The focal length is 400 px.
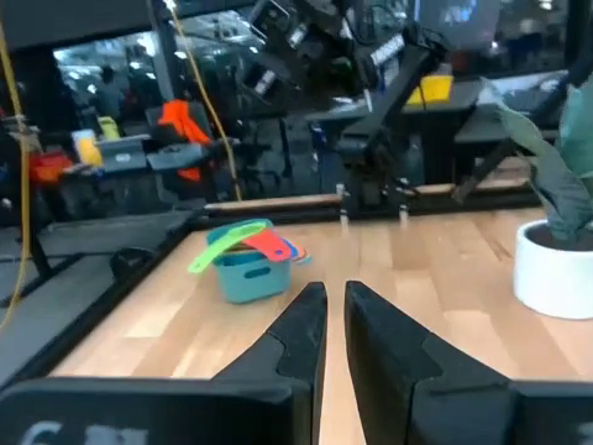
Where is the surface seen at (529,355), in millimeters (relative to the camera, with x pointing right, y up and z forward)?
(214, -122, 364)

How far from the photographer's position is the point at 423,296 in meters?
0.48

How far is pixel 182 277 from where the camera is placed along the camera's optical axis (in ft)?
2.03

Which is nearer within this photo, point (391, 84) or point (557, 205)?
point (557, 205)

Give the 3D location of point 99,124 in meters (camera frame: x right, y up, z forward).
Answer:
(-1.138, 0.567, 2.298)

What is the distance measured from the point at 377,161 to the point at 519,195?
25.3 centimetres

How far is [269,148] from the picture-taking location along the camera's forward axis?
3344 mm

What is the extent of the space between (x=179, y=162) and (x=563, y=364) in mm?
1864

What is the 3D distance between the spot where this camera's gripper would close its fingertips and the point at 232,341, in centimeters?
36.4

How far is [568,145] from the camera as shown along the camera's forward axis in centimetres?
37.8

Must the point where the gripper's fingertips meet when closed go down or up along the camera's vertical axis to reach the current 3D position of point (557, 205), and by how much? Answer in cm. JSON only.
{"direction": "up", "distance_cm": 3.7}

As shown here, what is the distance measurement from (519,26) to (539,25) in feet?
0.45

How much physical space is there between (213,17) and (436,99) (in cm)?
266.1

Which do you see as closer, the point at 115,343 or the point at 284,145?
the point at 115,343

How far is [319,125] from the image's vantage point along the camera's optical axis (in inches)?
48.20

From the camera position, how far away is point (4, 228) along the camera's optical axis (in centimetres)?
387.0

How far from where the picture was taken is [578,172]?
37.8 cm

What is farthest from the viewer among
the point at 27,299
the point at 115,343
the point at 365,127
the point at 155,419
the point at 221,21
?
the point at 221,21

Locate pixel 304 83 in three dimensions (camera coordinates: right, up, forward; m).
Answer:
(0.011, 0.193, 0.558)

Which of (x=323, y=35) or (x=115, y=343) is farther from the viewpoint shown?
(x=323, y=35)

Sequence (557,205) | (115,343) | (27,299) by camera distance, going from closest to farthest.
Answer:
(557,205), (115,343), (27,299)

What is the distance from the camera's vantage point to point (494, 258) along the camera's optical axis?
0.54 m

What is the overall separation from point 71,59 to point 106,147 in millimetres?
1913

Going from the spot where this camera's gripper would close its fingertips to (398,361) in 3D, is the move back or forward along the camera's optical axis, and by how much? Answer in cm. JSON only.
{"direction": "back", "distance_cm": 4.6}

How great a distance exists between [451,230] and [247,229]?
1.079 feet

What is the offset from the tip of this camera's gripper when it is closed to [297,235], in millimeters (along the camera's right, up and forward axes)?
(-9, -3, 608)

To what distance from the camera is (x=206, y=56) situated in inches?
126.68
